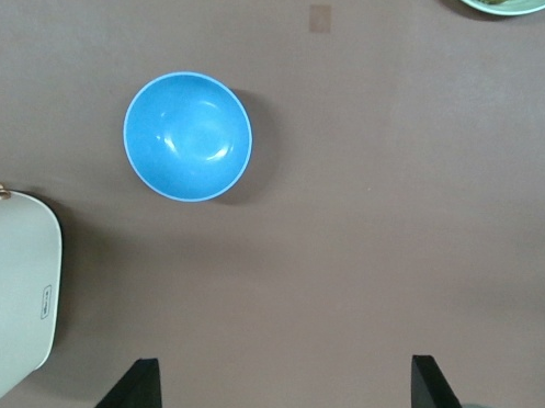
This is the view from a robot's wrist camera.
To face the blue bowl seen at <188, 136> head-on, the hand should translate 5.3 inches left and 4.4 inches up.
For a straight-on approach to the white toaster seen at <10, 231>, shift the end effector 11.8 inches left and 0.4 inches up.
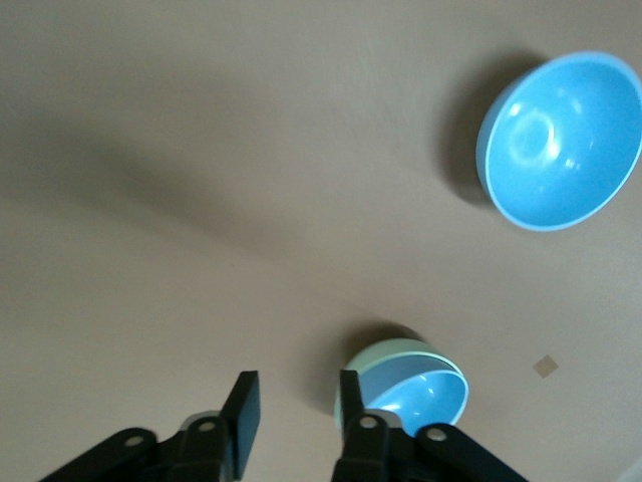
To face the blue bowl seen at <560, 138> head-on, the hand should translate 8.4 inches right and 5.5 inches up.
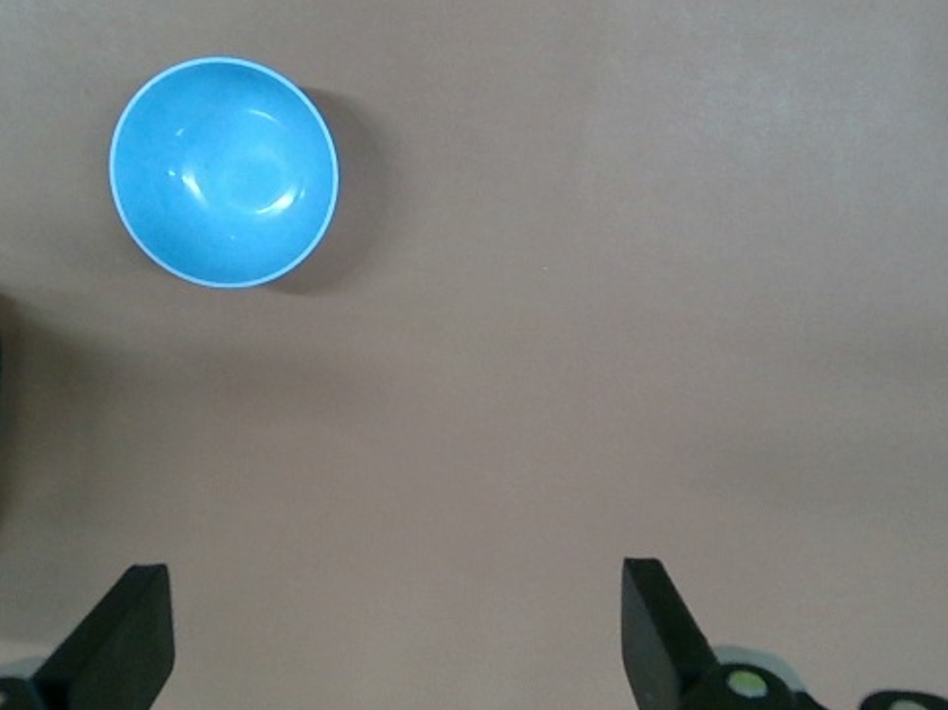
To face the blue bowl seen at <221, 150> head-on, the hand should translate 5.3 inches left and 4.8 inches up.
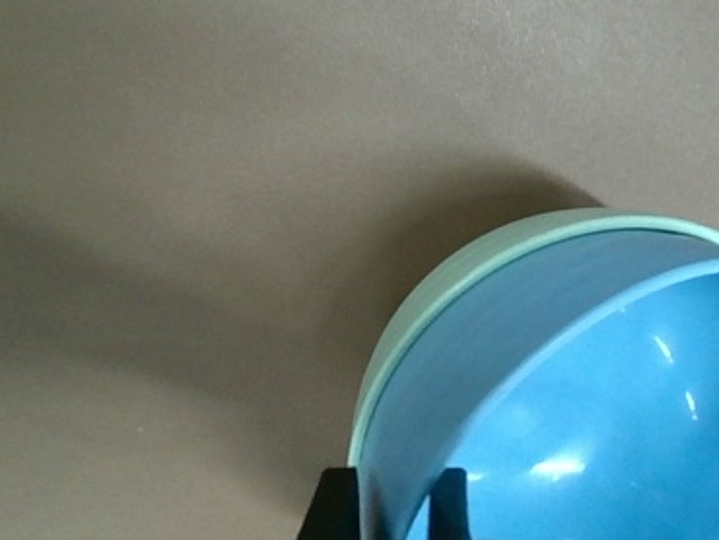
To face the blue bowl seen at <616, 370> head-on, the hand should translate 2.6 inches right and 0.4 inches up.
